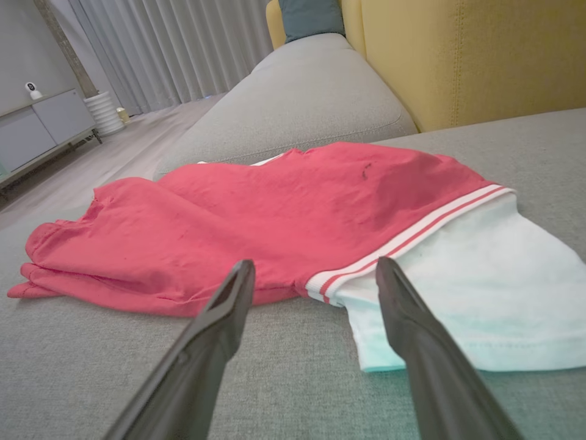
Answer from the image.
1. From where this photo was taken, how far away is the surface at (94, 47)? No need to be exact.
Around 345 centimetres.
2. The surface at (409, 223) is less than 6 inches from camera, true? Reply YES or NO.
NO.
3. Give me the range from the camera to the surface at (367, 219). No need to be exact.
Around 20 centimetres.
